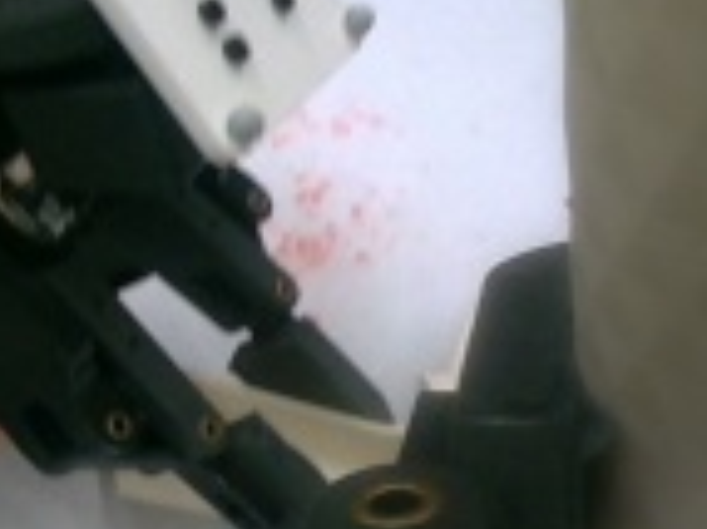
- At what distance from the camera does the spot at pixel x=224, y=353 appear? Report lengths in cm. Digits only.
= 31.8
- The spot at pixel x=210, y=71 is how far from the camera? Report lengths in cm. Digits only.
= 17.7
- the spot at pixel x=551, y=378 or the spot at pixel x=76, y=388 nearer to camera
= spot at pixel x=551, y=378
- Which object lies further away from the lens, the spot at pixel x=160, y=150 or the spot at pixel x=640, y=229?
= spot at pixel x=160, y=150
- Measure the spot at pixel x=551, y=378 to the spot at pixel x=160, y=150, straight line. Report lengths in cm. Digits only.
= 12.2
